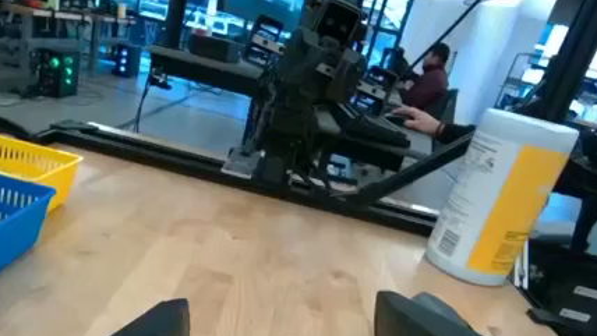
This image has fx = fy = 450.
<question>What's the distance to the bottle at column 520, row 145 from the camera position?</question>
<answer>Its depth is about 52.1 centimetres.</answer>
